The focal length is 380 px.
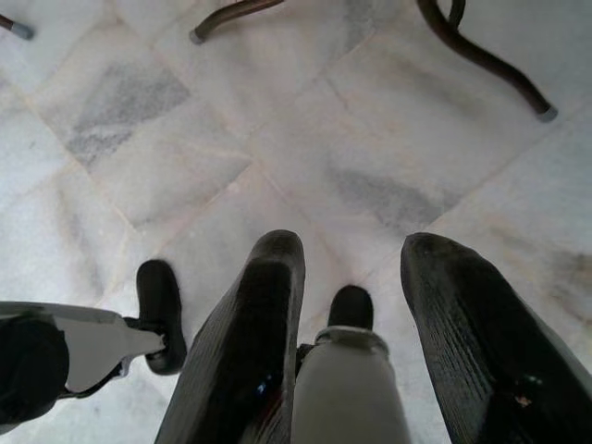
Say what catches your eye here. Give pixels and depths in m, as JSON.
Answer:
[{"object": "marble floor", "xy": [305, 157], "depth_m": 0.655}]

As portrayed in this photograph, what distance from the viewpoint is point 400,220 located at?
0.624 m

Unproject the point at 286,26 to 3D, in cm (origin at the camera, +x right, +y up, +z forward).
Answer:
(-1.9, 35.1, 68.5)

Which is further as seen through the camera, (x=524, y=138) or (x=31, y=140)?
(x=31, y=140)

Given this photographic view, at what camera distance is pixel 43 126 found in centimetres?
73.6

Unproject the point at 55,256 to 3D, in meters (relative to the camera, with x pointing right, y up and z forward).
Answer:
(-0.455, -0.076, 0.697)

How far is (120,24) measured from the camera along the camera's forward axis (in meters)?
0.736

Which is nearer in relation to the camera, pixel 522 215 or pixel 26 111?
pixel 522 215

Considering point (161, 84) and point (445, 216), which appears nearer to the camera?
point (445, 216)

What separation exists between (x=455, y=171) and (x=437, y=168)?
1.19 inches

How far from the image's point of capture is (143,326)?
1.781 ft

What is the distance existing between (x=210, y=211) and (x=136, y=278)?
0.182m

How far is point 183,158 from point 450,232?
48.8 centimetres

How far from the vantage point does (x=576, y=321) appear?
1.914ft

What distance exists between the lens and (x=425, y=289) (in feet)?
0.271

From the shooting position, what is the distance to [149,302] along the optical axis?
0.630 meters

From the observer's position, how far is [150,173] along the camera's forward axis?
2.262ft

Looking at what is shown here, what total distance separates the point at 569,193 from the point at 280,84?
51.7 centimetres
